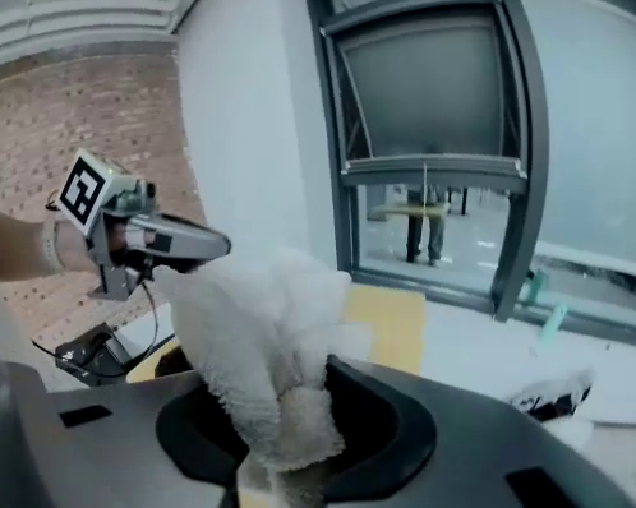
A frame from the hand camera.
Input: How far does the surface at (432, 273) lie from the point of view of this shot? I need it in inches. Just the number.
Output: 44.5
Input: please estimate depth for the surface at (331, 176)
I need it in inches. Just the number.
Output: 38.2
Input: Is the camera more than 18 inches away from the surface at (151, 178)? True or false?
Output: True
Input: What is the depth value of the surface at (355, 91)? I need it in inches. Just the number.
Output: 35.9
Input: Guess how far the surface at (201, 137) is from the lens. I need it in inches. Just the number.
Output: 43.1
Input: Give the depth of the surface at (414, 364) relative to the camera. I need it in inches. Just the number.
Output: 13.2
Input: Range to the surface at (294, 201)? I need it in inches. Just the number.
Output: 34.4
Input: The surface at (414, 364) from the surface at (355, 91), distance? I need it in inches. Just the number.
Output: 50.0
